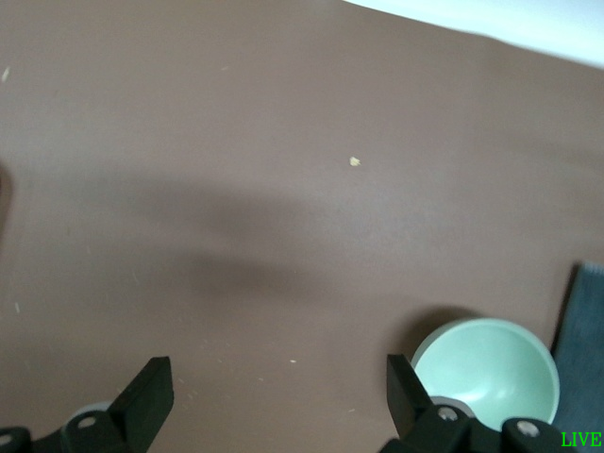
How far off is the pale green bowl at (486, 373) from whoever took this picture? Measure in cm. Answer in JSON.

{"value_cm": 36.0}

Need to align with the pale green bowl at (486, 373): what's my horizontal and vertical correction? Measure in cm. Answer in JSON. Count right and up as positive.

{"right_cm": 19.4, "up_cm": -10.7}

